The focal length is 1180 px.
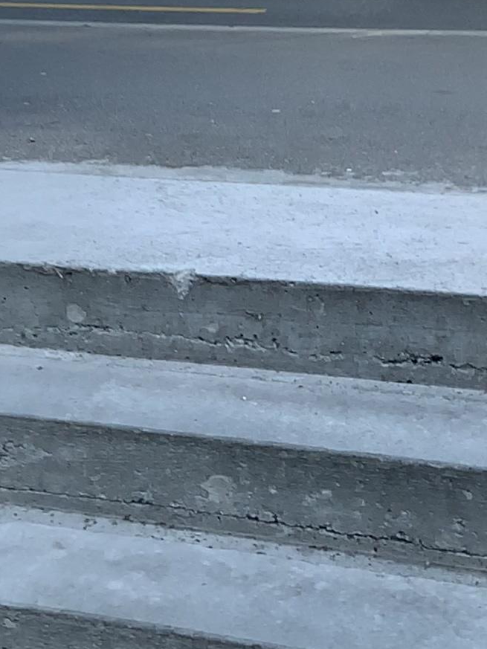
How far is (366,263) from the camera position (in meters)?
2.07

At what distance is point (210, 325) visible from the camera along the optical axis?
2078mm

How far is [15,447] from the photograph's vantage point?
196cm

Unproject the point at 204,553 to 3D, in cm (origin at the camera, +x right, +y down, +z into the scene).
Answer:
(-6, 35, 178)

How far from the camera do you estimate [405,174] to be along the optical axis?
270cm

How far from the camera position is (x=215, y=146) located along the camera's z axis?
2964 mm

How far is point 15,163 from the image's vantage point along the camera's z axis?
2.76 m

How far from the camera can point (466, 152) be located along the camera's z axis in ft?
9.76

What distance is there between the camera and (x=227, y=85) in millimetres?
3777

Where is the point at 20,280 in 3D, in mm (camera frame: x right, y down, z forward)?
(-413, -82, 2190)

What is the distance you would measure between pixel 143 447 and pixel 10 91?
215 cm

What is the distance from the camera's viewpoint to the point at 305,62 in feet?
13.8

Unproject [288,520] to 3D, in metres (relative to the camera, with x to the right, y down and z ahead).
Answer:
(0.07, 0.30, 1.82)
